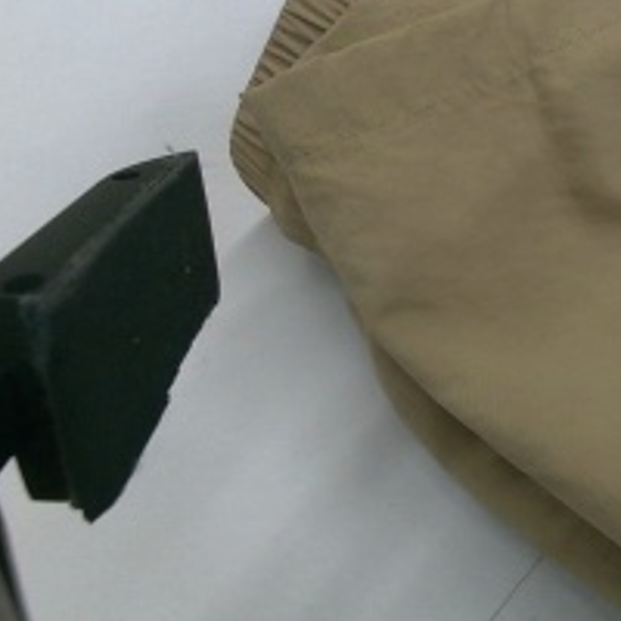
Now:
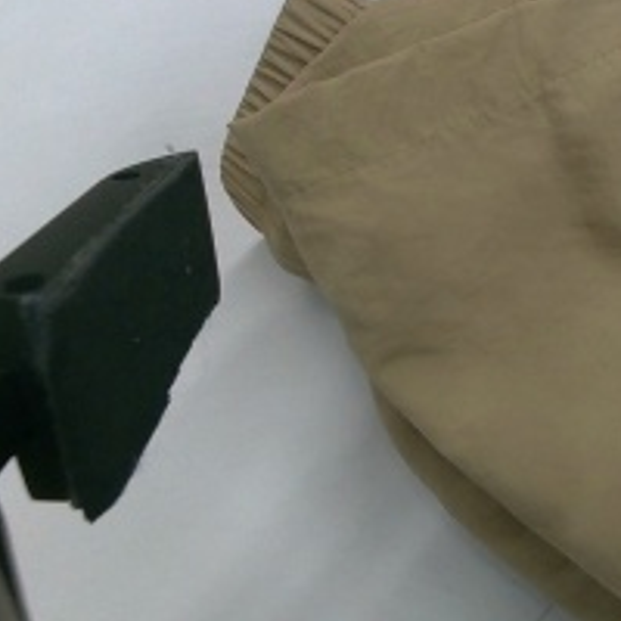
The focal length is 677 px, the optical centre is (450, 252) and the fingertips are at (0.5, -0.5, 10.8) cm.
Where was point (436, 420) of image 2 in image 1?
[435, 372]
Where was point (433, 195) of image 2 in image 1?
[429, 160]
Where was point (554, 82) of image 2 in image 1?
[541, 59]
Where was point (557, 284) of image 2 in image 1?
[544, 246]
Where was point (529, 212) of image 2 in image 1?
[518, 179]
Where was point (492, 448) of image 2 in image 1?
[486, 396]
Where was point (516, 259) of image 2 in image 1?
[507, 222]
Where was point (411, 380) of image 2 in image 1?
[409, 331]
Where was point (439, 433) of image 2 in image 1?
[439, 385]
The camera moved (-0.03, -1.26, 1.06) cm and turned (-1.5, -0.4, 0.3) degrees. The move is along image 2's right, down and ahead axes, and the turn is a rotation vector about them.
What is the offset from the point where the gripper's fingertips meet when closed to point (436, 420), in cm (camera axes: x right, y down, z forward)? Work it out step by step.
Same point in image 1: (435, 372)
Lens distortion: small
With the camera's turn undone = (435, 372) rotated by (1.5, 0.4, -0.3) degrees = (440, 354)
Disparity in y = 354 - 420 = -66 px
Pixels from centre = 354 - 252 = 102 px
Depth = (focal length * move down - pixels from centre * move ahead) / disparity = (677 * (-1.26) - 102 * 1.06) / (-66) = (-853.02 - 108.12) / (-66) = -961.14 / (-66) = 14.6 cm
Right of the camera = (x - centre x) * depth / focal length = (436 - 450) * 14.6 / 677 = -0.3 cm
Down from the camera = (y - centre y) * depth / focal length = (420 - 252) * 14.6 / 677 = 3.6 cm
From the fingertips = (right, down, depth) - fingertips = (-0.3, 3.6, 14.6) - (0.5, -0.5, 10.8) = (-0.8, 4.1, 3.8) cm
Would the fingertips close on that exact spot? no
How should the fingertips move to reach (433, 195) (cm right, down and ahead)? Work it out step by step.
Same point in image 1: (429, 160)
Lens distortion: small
With the camera's turn undone = (429, 160) rotated by (1.5, 0.4, -0.3) degrees = (433, 142)
Disparity in y = 142 - 195 = -53 px
Pixels from centre = 142 - 252 = -110 px
Depth = (focal length * move down - pixels from centre * move ahead) / disparity = (677 * (-1.26) - (-110) * 1.06) / (-53) = (-853.02 - (-116.6)) / (-53) = -736.42 / (-53) = 13.9 cm
Right of the camera = (x - centre x) * depth / focal length = (433 - 450) * 13.9 / 677 = -0.3 cm
Down from the camera = (y - centre y) * depth / focal length = (195 - 252) * 13.9 / 677 = -1.2 cm
From the fingertips = (right, down, depth) - fingertips = (-0.3, -1.2, 13.9) - (0.5, -0.5, 10.8) = (-0.8, -0.7, 3.1) cm
Would the fingertips close on that exact spot? no
